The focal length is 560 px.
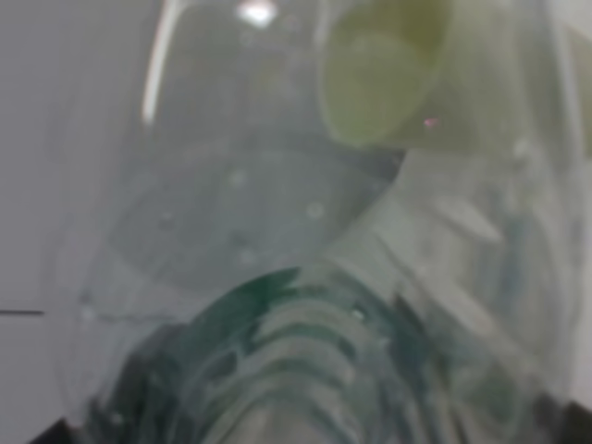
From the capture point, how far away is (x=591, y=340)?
22.1cm

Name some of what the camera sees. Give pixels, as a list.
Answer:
- bottle [277, 323]
